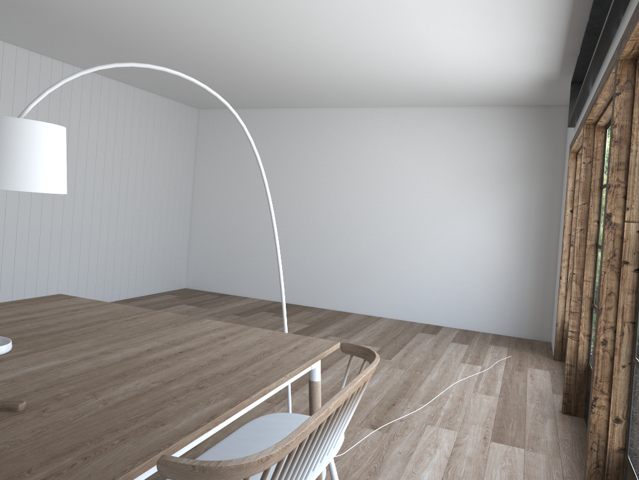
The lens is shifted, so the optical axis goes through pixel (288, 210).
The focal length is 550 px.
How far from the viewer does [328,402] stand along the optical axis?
169 cm

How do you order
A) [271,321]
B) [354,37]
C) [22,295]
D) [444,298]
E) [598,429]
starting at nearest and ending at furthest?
1. [598,429]
2. [354,37]
3. [22,295]
4. [271,321]
5. [444,298]

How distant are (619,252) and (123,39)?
14.5 feet

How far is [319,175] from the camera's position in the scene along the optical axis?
787 centimetres

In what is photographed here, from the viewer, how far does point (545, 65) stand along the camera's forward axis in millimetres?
5035

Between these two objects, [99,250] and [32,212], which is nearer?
[32,212]

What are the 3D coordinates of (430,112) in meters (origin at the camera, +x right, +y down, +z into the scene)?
(1.87, -1.28, 7.27)

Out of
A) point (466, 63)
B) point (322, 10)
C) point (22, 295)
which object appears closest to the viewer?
point (322, 10)

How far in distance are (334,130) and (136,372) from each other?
6.14 m

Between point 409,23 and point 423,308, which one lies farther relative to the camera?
point 423,308

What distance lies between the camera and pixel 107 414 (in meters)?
1.63

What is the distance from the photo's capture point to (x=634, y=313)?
2443 mm

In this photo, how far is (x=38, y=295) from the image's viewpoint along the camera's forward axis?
612 centimetres

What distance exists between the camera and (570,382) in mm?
4119

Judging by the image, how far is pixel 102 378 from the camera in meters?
1.95

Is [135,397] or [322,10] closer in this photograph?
[135,397]

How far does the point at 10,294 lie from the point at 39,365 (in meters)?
4.25

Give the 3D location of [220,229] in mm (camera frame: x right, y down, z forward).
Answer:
(-1036, 288, 8518)

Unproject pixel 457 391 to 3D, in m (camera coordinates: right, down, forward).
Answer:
(1.38, 1.47, 4.48)

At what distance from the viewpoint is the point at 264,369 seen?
7.17 ft

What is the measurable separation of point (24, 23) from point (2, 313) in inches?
122

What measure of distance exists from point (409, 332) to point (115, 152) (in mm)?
4316

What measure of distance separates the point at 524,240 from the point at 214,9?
15.5 feet
